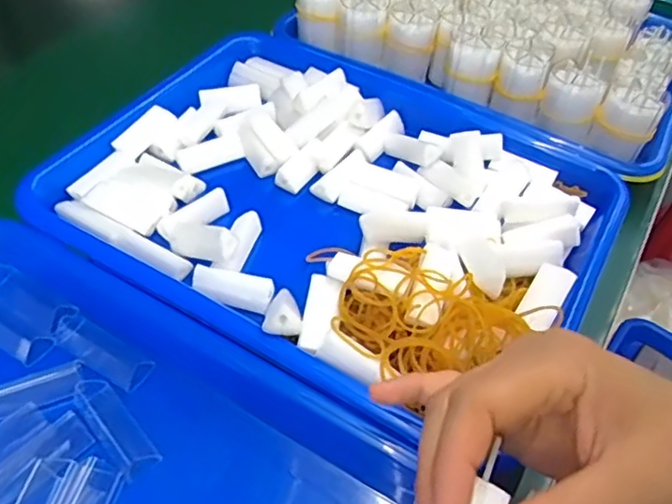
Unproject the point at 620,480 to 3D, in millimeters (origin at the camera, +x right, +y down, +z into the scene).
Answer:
(94, 76, 198)

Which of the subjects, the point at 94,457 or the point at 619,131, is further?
the point at 619,131

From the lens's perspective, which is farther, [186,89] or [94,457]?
[186,89]

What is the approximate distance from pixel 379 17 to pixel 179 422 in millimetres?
337

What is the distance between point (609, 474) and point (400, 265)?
0.519ft

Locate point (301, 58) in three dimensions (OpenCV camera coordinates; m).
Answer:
(-0.027, -0.154, 0.481)

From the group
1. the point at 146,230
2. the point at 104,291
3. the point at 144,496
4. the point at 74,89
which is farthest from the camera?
the point at 74,89

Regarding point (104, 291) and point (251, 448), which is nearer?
point (251, 448)

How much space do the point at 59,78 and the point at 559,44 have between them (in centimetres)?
129.5

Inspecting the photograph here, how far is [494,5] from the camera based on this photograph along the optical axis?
0.485 meters

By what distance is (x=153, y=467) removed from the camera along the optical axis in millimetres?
293

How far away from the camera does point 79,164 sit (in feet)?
1.308

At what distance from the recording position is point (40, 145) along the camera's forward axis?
1.516m

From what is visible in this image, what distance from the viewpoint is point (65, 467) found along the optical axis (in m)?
0.292

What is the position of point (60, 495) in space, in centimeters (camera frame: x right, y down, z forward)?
(-12.8, 11.3, 28.4)

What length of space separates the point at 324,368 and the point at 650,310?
0.907 metres

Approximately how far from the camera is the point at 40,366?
32.3 centimetres

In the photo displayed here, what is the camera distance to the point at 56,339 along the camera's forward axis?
1.090ft

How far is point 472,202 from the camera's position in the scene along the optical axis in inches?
15.73

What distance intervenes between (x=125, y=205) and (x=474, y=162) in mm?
232

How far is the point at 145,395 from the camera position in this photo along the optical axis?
316 mm

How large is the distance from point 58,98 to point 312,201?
50.54 inches

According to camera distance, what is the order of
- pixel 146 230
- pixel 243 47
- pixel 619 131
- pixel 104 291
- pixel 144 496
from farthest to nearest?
pixel 243 47 > pixel 619 131 > pixel 146 230 > pixel 104 291 > pixel 144 496
